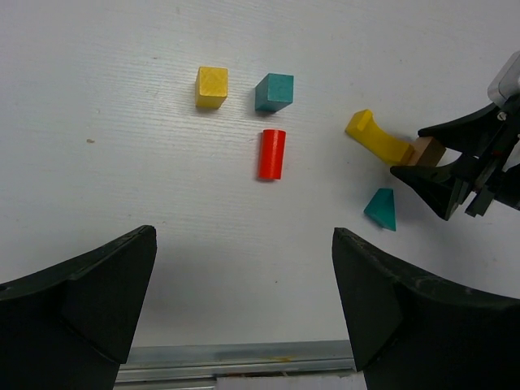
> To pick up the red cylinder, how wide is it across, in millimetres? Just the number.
23
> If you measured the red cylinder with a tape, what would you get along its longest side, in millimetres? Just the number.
50
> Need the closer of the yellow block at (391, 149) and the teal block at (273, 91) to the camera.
teal block
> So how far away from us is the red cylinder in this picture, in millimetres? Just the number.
323
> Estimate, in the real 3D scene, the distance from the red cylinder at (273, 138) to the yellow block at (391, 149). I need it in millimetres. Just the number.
145
